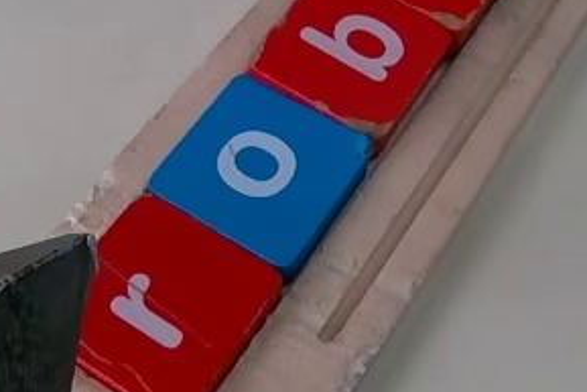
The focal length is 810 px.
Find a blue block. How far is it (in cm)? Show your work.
Position in the image: (265, 169)
Edges: (198, 124), (336, 213)
Apparent size = sqrt((336 - 198)**2 + (213 - 124)**2) = 164 px
Real size ~ 3.2 cm
Depth = focal length * real size / apparent size = 810 * 3.2 / 164 = 15.8 cm
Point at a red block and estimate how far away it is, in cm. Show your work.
Position in the image: (179, 303)
Edges: (109, 386), (215, 232)
Apparent size = sqrt((215 - 109)**2 + (386 - 232)**2) = 187 px
Real size ~ 3.2 cm
Depth = focal length * real size / apparent size = 810 * 3.2 / 187 = 13.9 cm
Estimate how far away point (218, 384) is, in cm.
13.7
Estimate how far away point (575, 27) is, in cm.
17.8
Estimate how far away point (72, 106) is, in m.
0.169
